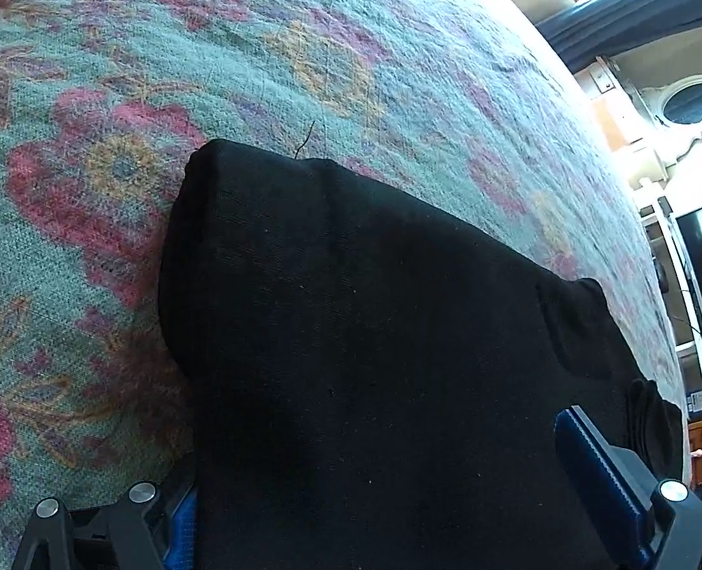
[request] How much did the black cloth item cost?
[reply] Can't tell from the photo.
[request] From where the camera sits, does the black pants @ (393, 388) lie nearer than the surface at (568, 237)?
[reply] Yes.
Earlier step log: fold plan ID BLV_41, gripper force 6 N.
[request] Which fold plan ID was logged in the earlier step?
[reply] BLV_41
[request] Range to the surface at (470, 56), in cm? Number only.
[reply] 40.8
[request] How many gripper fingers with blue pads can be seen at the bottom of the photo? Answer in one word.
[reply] Two
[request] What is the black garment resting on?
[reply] It is lying on a bedspread with a floral pattern.
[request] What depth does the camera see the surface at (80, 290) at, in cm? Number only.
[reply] 9.9
